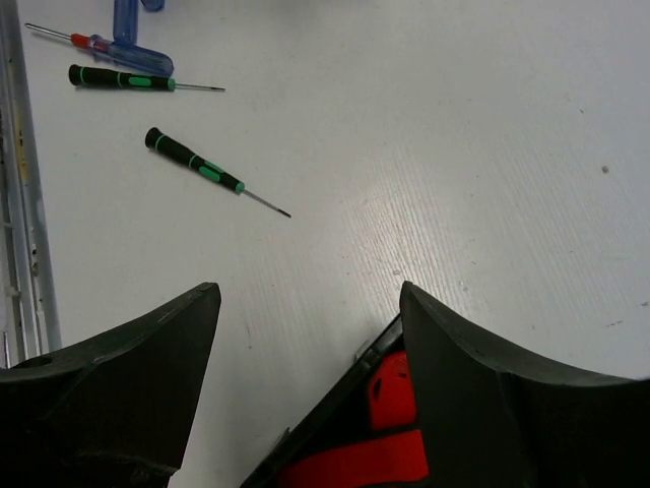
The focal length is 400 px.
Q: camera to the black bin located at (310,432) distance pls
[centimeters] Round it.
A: 23 cm.
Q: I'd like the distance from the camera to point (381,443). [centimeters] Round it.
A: 23 cm.
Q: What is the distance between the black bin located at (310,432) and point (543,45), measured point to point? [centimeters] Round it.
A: 38 cm.
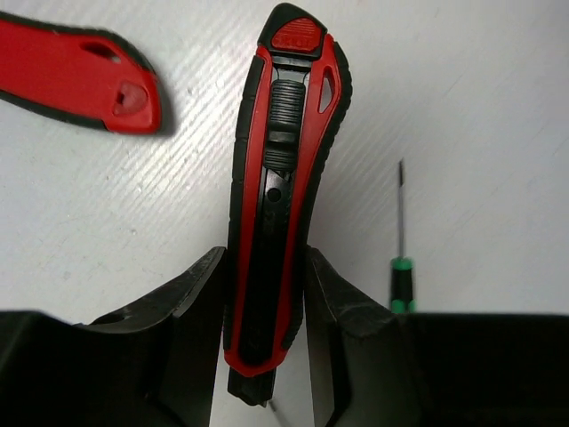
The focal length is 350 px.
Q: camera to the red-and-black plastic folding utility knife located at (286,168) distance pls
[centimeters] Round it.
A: 13 cm.
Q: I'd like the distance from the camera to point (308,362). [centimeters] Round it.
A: 19 cm.
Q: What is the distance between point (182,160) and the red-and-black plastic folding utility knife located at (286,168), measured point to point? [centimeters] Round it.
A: 6 cm.
